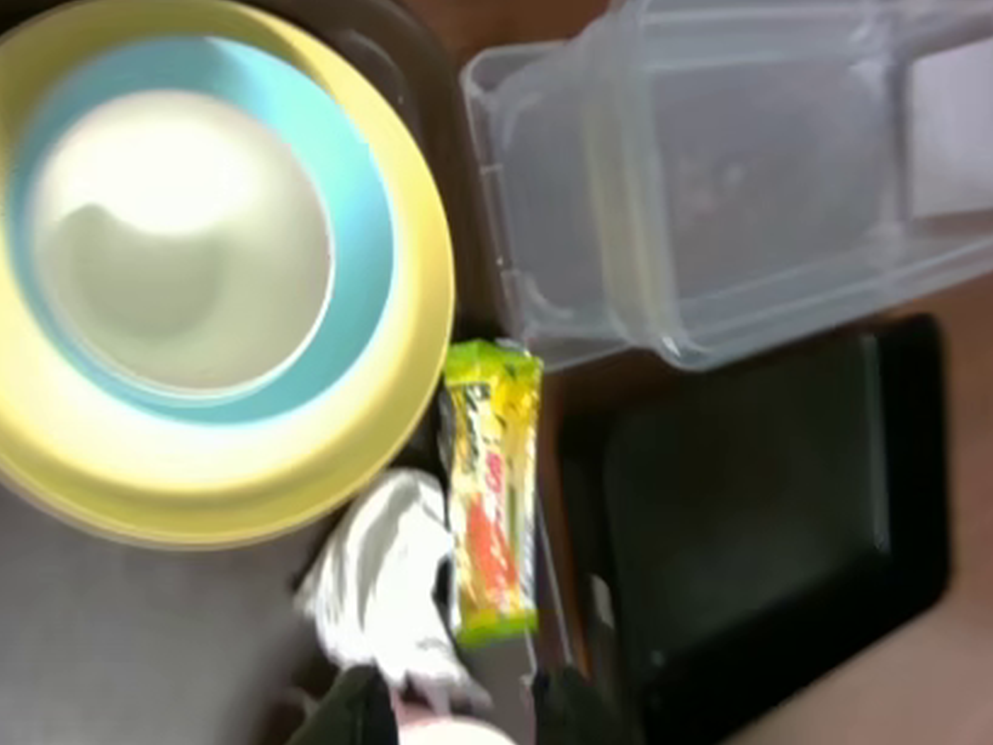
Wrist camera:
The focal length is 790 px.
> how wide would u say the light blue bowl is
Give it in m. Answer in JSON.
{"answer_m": 0.129}
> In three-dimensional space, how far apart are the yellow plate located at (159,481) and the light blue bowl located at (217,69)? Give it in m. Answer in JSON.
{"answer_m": 0.145}
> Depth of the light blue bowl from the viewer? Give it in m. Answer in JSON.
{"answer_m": 0.268}
